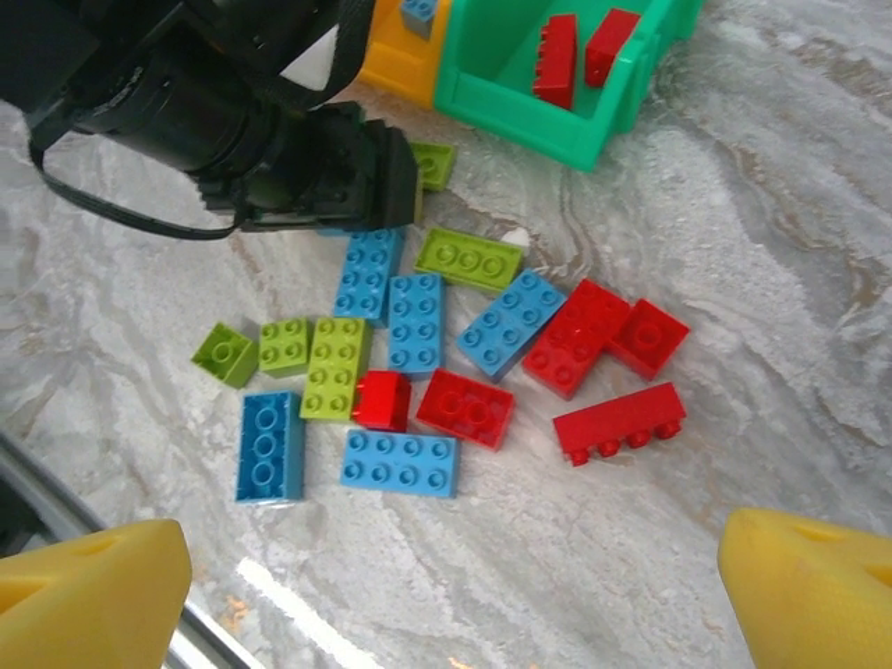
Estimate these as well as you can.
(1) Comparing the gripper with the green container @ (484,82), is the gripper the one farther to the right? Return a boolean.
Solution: False
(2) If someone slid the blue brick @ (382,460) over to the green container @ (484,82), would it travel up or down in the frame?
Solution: Up
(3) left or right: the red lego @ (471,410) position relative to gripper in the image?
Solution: Right
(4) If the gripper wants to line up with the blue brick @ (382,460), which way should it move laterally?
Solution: Left
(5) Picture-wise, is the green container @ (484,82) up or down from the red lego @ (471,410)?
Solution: Up
